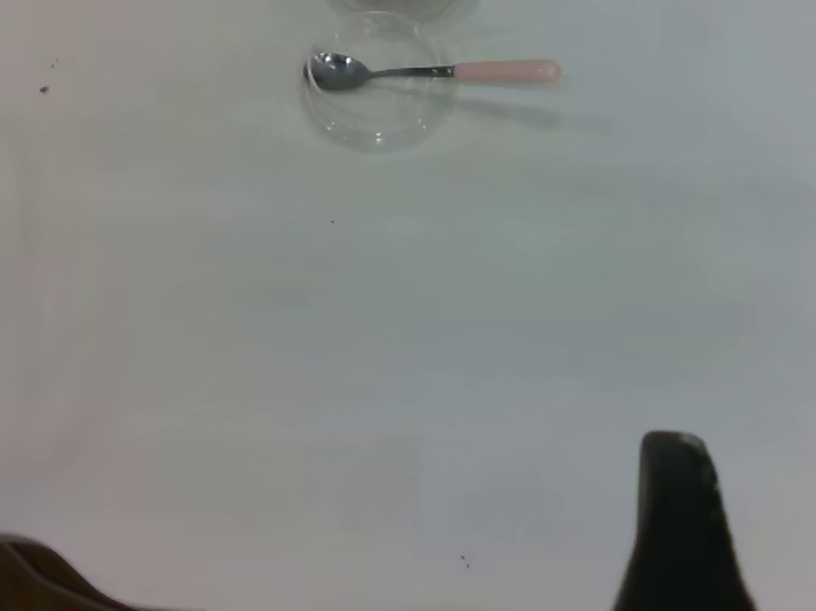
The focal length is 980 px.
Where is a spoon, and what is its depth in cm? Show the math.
Pixel: (334, 71)
Endpoints: (310, 71), (560, 71)
Apparent span = 560 - 310 = 250 px
Actual span: about 14.4 cm
Depth = focal length * actual span / apparent span = 980 * 14.4 / 250 = 56.4 cm
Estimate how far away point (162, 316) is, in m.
0.492
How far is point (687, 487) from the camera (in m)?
0.107
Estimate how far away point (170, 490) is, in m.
0.451
